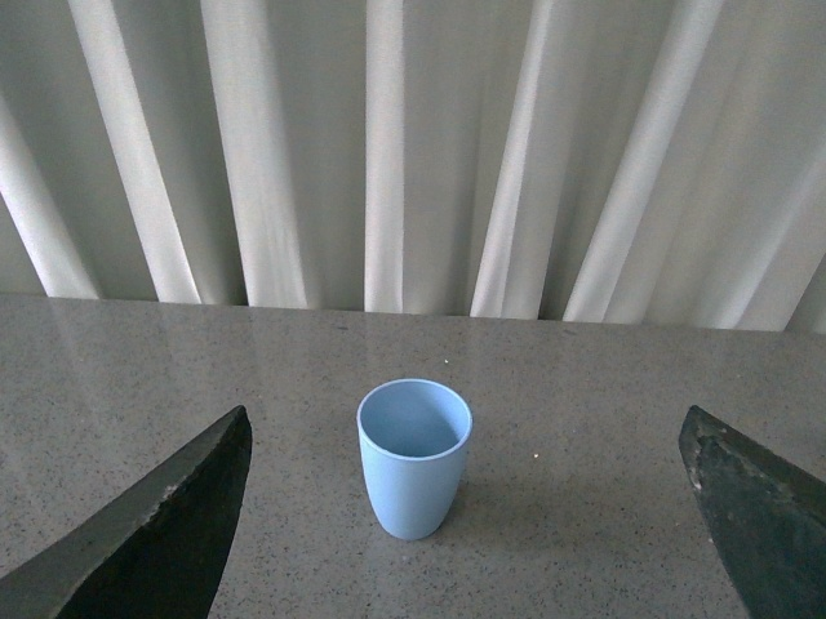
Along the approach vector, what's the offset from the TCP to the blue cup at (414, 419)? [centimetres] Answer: 22.1 cm
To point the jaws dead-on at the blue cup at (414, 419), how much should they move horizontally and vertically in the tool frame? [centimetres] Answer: left by 0.6 cm / down by 19.3 cm
